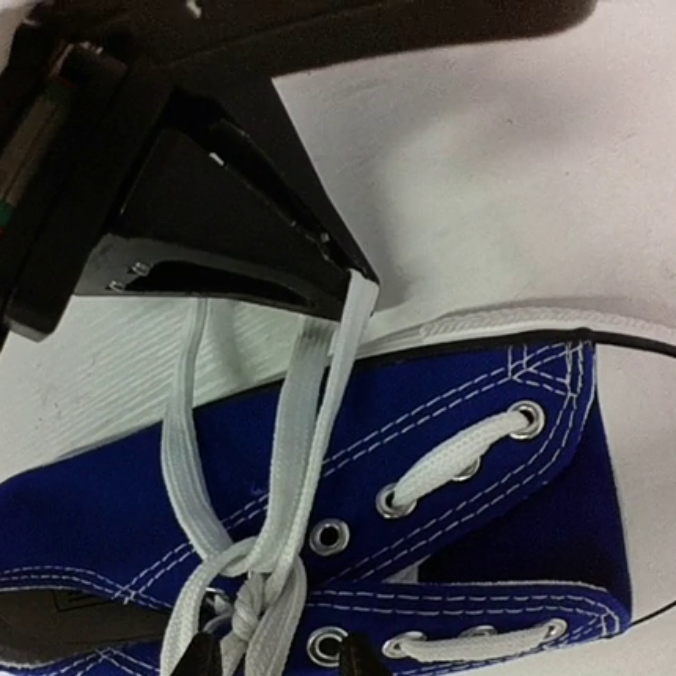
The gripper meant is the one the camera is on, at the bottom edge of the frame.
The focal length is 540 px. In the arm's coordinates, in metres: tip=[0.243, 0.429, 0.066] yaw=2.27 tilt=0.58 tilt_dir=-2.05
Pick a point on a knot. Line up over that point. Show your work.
Knot: at (255, 590)
Where the gripper would land: (308, 624)
Error right in the picture ≈ -0.011 m
Error up in the picture ≈ 0.007 m
Picture right, in the arm's axes = (cos(yaw), sin(yaw)) = (cos(2.27), sin(2.27)) = (-0.644, 0.765)
Picture up, in the arm's axes = (-sin(yaw), cos(yaw)) = (-0.765, -0.644)
Move = error right × picture right + error up × picture up = -0.011 × (-0.644, 0.765) + 0.007 × (-0.765, -0.644) = (0.002, -0.013) m
Goal = tip + move = (0.243, 0.429) + (0.002, -0.013) = (0.245, 0.416) m
Length of the move = √(0.002² + (-0.013)²) = 0.013 m
Lined up before the move (within 0.02 m)? 0.013 < 0.02, so yes
